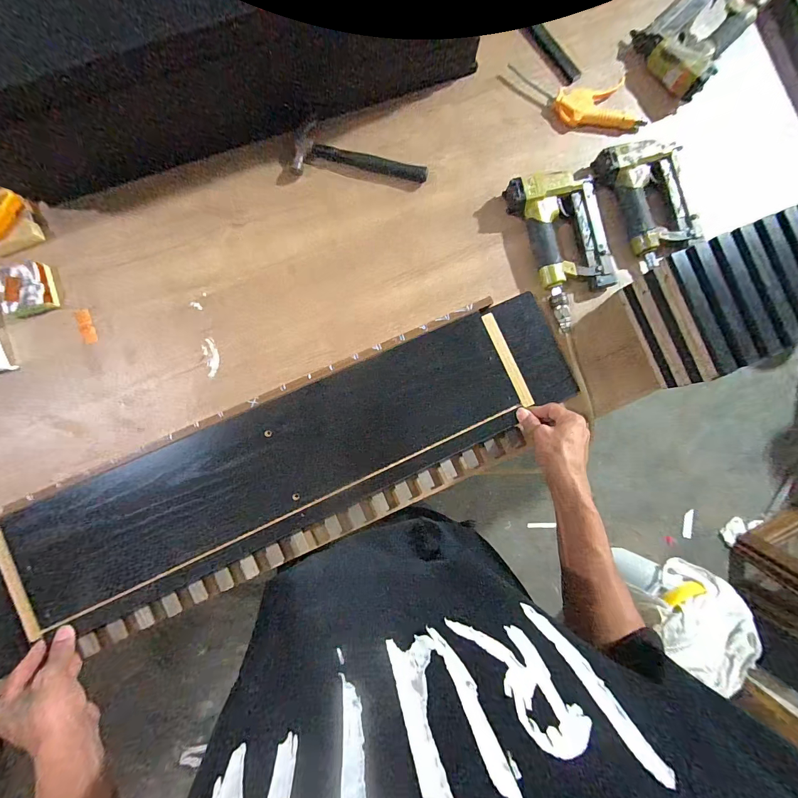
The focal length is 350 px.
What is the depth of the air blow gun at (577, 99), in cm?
57.8
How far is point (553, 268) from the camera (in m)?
0.537
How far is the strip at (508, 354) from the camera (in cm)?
52.2
